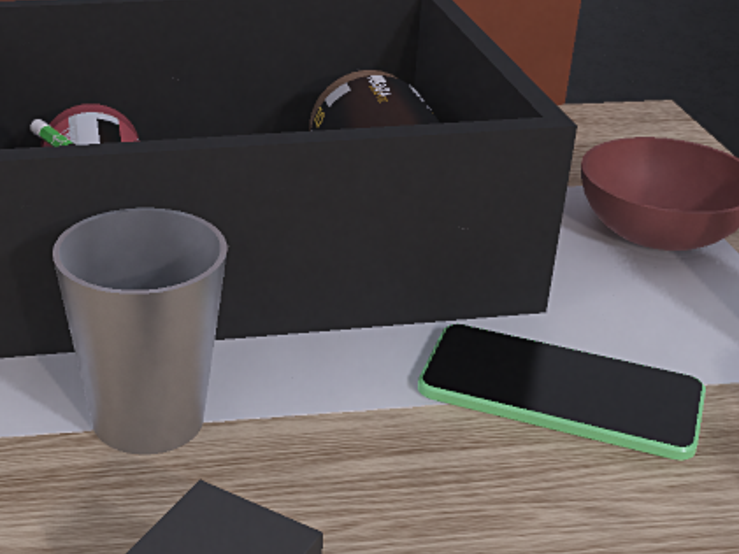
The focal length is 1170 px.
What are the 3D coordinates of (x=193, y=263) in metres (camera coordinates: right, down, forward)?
(-0.088, -0.007, 0.580)

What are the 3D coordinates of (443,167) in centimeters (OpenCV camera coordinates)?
(3.9, -5.9, 64.0)

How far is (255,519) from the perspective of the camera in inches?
17.95

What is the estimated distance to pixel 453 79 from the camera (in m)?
0.80

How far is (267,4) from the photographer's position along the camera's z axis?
82.3 centimetres

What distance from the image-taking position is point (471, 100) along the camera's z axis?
2.512ft

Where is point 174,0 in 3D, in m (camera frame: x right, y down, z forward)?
(-0.135, -0.192, 0.804)

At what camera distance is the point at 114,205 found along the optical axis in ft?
1.98

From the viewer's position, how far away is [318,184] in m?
0.63

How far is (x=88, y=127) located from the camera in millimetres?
734

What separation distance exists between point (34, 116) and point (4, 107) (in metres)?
0.02

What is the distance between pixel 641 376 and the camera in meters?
0.64

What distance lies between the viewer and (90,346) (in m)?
0.54
